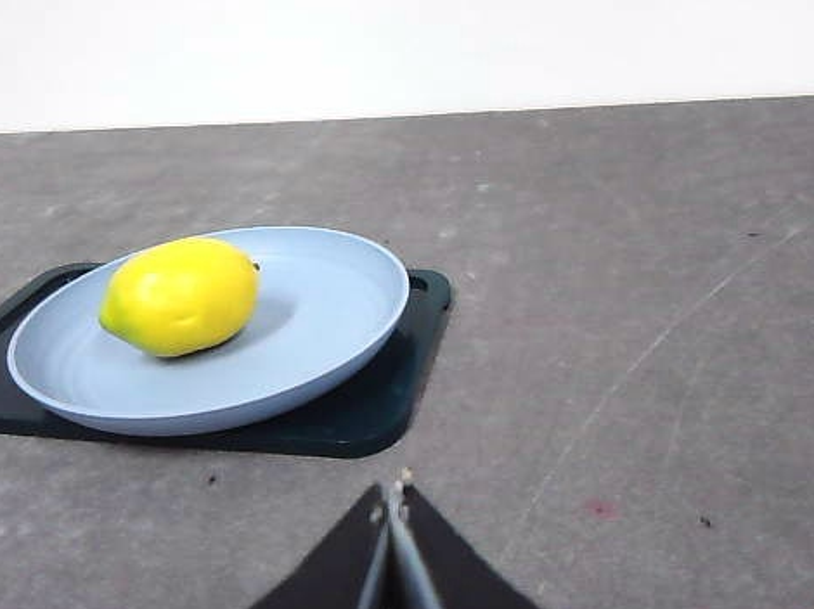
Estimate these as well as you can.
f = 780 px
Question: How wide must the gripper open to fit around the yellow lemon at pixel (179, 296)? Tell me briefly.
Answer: 70 mm or so.

